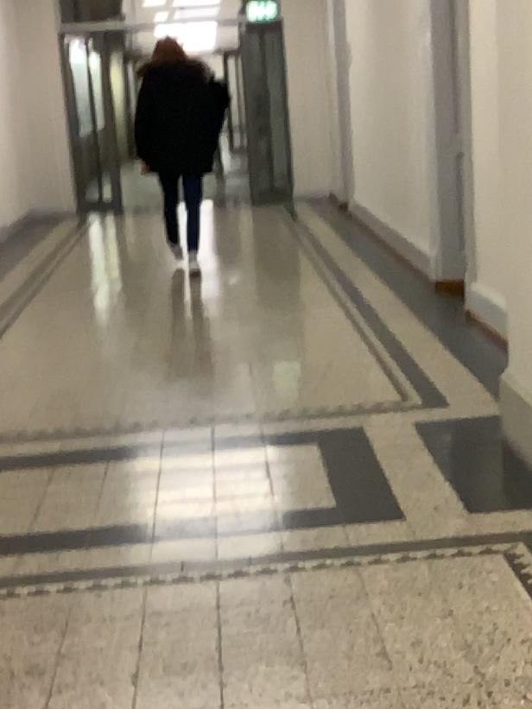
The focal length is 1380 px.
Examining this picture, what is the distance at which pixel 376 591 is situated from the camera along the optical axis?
149 inches

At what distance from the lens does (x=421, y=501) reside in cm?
429

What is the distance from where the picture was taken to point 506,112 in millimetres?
4720

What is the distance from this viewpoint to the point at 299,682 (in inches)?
128

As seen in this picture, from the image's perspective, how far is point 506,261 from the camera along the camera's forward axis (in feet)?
15.5

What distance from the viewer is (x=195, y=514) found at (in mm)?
4411

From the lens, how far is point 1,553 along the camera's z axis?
423 centimetres

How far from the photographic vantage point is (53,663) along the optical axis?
11.3 feet

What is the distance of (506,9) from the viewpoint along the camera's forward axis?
15.4 feet
